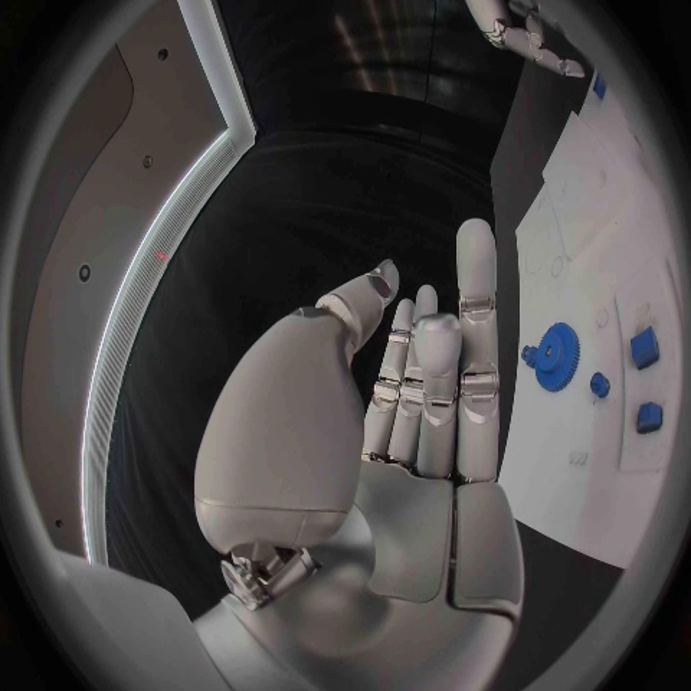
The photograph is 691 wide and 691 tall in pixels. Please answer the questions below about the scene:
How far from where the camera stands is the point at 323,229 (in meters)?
0.73

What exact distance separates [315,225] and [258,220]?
1.032ft

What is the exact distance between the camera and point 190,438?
1.962 feet

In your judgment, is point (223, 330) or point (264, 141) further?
point (264, 141)

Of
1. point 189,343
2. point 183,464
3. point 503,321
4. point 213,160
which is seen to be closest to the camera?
point 503,321

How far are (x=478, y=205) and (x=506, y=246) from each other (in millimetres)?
493

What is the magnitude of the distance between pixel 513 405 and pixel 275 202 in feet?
3.45

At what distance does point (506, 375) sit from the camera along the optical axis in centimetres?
26.4

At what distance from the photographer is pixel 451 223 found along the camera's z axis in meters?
0.66

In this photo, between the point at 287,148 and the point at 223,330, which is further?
the point at 287,148

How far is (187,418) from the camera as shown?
2.036 ft

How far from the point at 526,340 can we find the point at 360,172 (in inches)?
34.87

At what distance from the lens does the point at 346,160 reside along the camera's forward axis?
82.6cm

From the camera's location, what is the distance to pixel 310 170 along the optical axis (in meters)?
0.85

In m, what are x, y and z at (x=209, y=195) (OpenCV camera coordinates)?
(-0.944, -0.822, 0.987)

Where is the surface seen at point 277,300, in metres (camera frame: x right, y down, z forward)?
(-0.259, -0.134, 0.681)

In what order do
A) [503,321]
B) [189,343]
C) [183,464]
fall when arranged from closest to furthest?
[503,321] < [183,464] < [189,343]

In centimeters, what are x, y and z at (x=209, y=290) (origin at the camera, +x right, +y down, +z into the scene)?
(-63.7, -20.6, 75.8)

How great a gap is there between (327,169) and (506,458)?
108.6 cm

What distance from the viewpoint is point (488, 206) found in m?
0.66

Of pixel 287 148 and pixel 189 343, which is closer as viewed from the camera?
pixel 189 343

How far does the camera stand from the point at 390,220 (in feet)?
2.28

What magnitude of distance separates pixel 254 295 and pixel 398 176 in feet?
2.45
